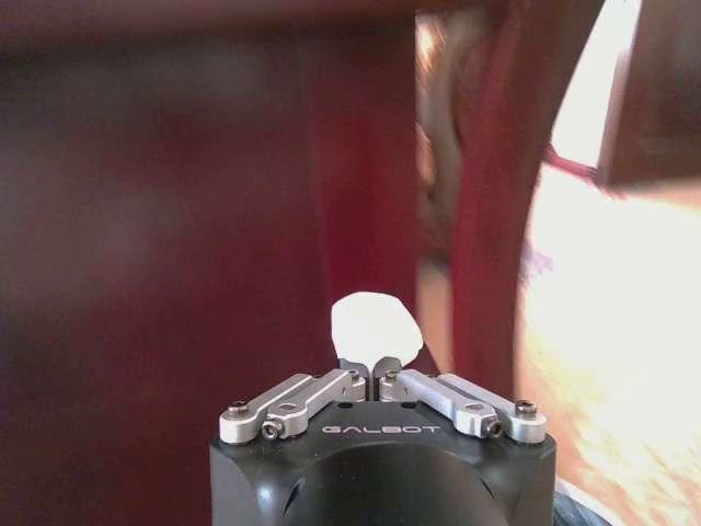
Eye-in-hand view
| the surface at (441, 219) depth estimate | 125 centimetres |
